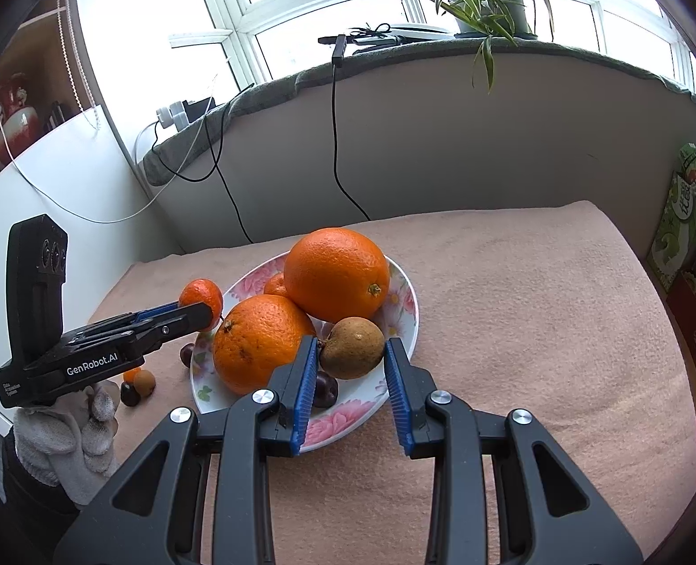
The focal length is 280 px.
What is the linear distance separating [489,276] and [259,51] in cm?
128.3

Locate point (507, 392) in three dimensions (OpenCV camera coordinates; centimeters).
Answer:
(9.7, 6.8, 13.7)

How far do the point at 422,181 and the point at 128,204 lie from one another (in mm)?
634

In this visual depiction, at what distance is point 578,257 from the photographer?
181 millimetres

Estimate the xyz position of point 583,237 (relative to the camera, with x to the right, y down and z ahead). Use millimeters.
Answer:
(230, -42, 191)

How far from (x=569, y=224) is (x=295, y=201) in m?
0.412

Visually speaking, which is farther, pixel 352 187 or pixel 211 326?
pixel 352 187

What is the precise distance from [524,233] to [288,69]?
1.204 meters

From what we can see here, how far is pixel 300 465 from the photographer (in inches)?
5.61

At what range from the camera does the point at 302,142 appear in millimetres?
381

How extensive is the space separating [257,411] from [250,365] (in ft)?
0.277

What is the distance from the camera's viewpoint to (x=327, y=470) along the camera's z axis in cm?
13.6

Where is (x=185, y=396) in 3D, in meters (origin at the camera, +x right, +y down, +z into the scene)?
(-0.150, 0.106, 0.206)

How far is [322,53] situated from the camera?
85.5cm

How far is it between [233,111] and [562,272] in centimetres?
47.7

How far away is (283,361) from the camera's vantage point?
0.151m

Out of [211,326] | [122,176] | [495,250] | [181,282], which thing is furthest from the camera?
[122,176]

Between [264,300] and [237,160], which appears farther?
[237,160]

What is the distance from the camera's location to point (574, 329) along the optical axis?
0.145 meters

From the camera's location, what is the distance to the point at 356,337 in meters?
0.115

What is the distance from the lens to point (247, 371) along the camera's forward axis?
0.482 ft

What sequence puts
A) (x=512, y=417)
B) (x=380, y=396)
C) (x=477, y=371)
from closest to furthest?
(x=512, y=417), (x=380, y=396), (x=477, y=371)

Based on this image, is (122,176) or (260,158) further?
(122,176)
